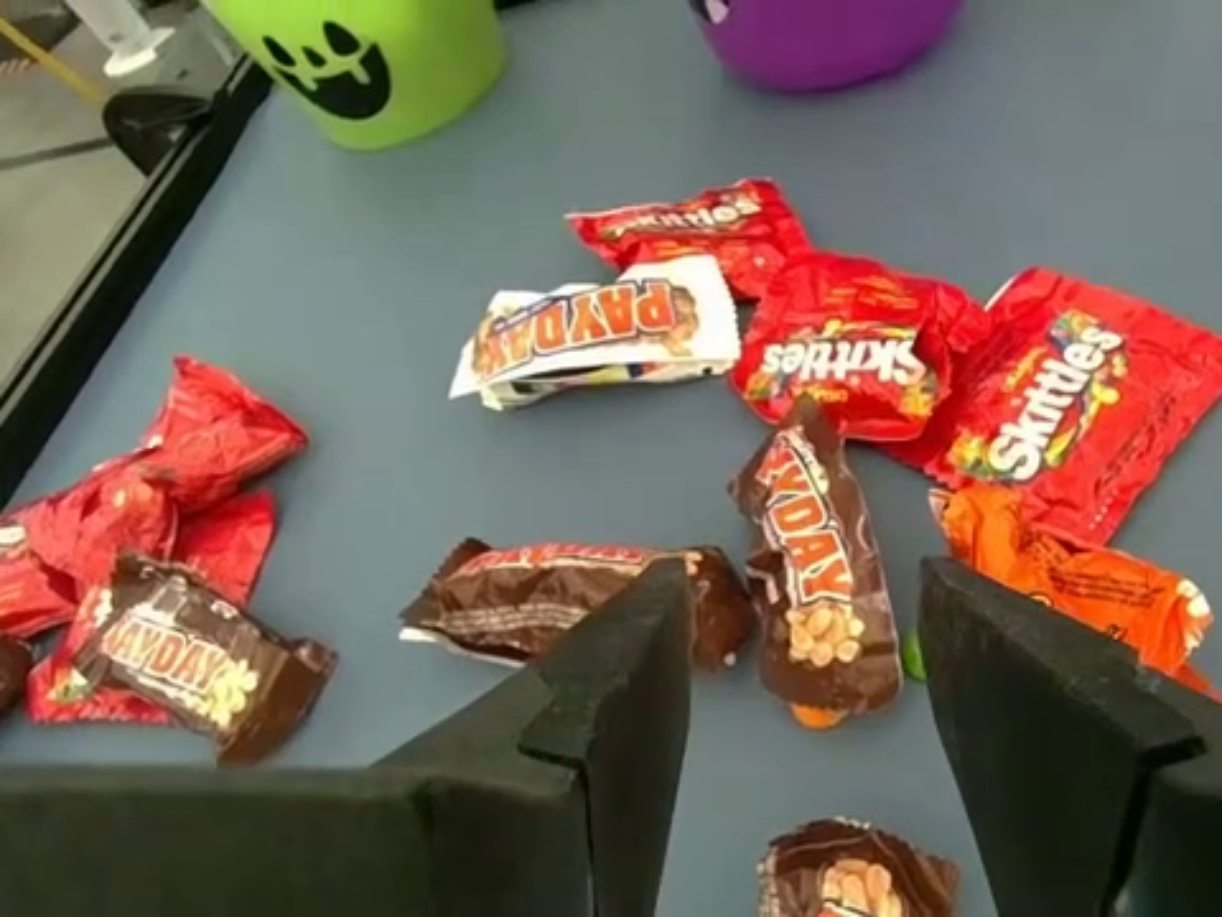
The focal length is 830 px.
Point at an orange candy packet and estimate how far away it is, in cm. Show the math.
Pixel: (1098, 584)
Opposite edges: (932, 502), (1200, 638)
Apparent span = sqrt((1200 - 932)^2 + (638 - 502)^2) = 301 px
Real span: about 6.5 cm
Depth = focal length * real span / apparent span = 830 * 6.5 / 301 = 17.9 cm
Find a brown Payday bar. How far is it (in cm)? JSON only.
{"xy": [176, 648], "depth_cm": 24.8}
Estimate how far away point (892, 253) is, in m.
0.288
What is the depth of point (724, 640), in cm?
21.0
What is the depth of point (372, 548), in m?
0.275
